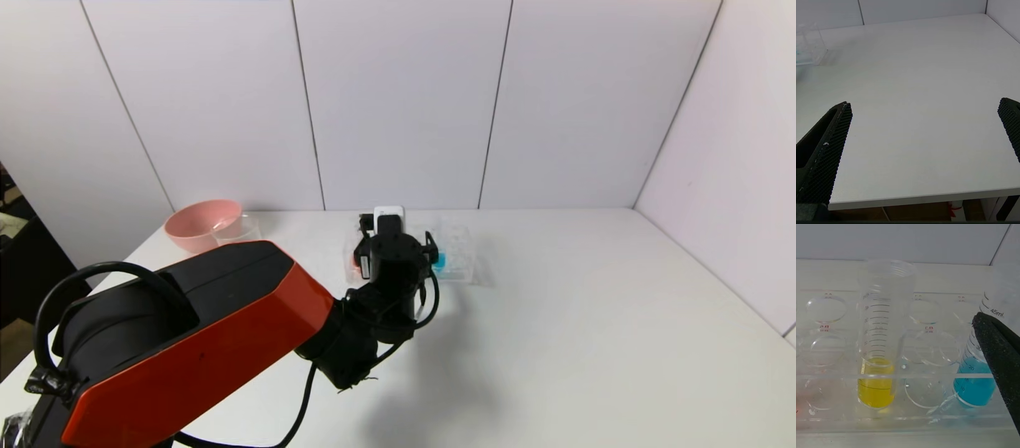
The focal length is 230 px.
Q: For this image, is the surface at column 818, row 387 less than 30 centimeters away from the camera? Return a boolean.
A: true
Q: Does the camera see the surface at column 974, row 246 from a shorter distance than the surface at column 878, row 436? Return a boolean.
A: false
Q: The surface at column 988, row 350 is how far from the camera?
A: 11.3 centimeters
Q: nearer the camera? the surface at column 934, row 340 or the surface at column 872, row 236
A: the surface at column 934, row 340
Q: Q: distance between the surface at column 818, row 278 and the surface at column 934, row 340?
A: 18.1 centimeters
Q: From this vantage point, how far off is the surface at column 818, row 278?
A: 30.5 centimeters
